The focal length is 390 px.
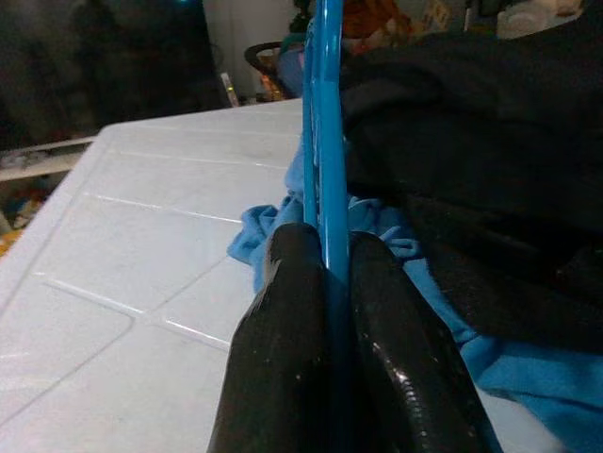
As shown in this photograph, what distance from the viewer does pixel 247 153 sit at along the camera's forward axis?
47.4cm

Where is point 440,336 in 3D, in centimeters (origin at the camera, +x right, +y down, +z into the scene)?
(2.3, 1.8, 6.2)

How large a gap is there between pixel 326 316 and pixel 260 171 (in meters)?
0.369

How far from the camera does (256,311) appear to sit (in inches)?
2.61

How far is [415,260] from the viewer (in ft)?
0.581

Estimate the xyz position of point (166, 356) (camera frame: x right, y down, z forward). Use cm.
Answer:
(-7.5, 7.1, 20.8)

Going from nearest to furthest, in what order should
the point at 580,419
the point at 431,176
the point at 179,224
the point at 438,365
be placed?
the point at 438,365 < the point at 580,419 < the point at 431,176 < the point at 179,224

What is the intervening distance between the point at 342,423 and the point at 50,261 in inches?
12.37

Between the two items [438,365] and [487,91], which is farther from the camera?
[487,91]

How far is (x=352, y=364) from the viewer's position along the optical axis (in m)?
0.068

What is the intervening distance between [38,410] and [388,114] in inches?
8.90

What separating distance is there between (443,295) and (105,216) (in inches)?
12.74

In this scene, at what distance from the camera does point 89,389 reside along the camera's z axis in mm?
193

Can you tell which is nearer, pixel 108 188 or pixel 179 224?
pixel 179 224

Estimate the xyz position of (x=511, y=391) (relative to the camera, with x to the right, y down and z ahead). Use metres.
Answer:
(0.082, 0.064, 0.148)

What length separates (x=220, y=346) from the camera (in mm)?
210

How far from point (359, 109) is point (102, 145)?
0.499m

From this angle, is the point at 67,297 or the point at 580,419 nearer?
the point at 580,419

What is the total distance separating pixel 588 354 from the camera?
133 mm

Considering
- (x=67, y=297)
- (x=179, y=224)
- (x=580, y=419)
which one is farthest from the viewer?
(x=179, y=224)

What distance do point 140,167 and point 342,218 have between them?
0.445 metres

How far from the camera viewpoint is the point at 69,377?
0.660ft

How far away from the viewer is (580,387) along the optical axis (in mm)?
132
